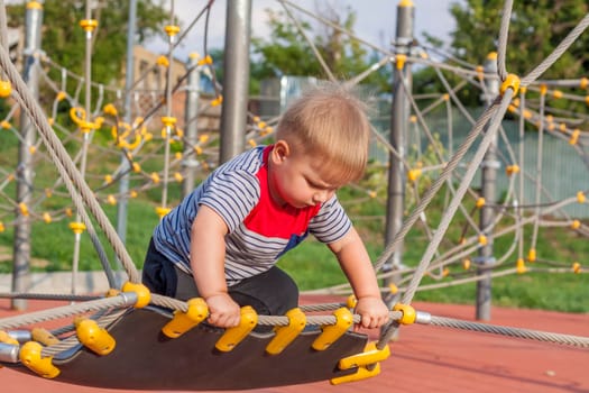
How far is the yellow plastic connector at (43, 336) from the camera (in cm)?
172.9
